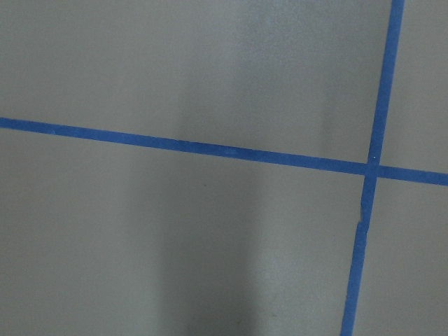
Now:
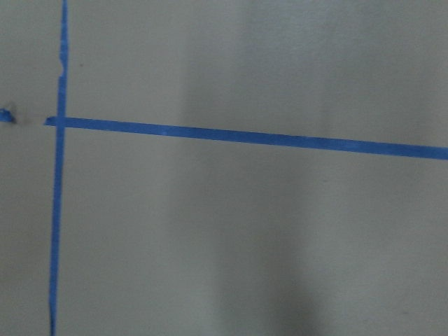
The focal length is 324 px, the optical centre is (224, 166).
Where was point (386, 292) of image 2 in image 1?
[262, 296]
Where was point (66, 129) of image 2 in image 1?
out of view
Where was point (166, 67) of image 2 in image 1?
[59, 66]
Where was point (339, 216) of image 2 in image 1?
[220, 220]
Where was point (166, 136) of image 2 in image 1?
[57, 136]
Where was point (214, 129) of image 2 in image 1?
[104, 131]
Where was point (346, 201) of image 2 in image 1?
[227, 205]
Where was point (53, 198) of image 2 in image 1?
out of view
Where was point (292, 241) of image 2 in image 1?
[176, 244]
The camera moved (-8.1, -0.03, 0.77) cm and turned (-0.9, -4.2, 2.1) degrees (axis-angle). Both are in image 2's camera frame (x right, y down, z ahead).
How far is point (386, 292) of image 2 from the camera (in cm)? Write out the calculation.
Same point in image 1: (262, 296)
Lens distortion: small
Without the rotation = (262, 296) rotated by (0.9, 4.2, -2.1) degrees = (291, 290)
Parallax in x = 291 - 386 = -95 px
Pixels from centre = 291 - 224 = 67 px
Depth = (focal length × move right - pixels from centre × move ahead) / parallax = (324 × (-8.1) - 67 × 0.77) / (-95) = (-2624.4 - 51.59) / (-95) = -2675.99 / (-95) = 28.2 cm
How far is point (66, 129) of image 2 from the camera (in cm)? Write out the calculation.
Same point in image 1: out of view, so can't triangulate
Depth ≈ 32.7 cm
